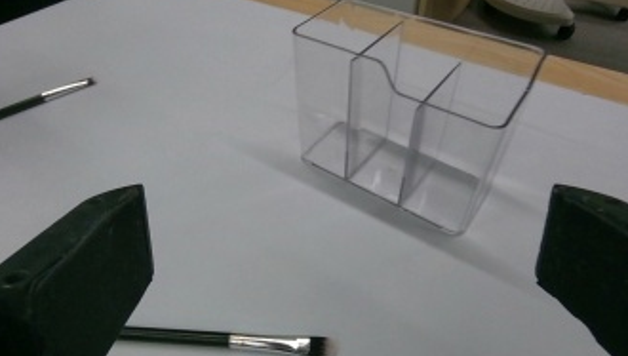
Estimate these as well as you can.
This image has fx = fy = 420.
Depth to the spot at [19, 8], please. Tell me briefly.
1131 mm, roughly.
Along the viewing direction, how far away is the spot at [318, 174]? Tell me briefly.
Somewhere near 300 mm.
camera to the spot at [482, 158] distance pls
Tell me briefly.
Estimated at 212 mm.
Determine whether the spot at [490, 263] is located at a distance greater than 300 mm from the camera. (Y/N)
N
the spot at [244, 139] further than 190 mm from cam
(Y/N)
Y
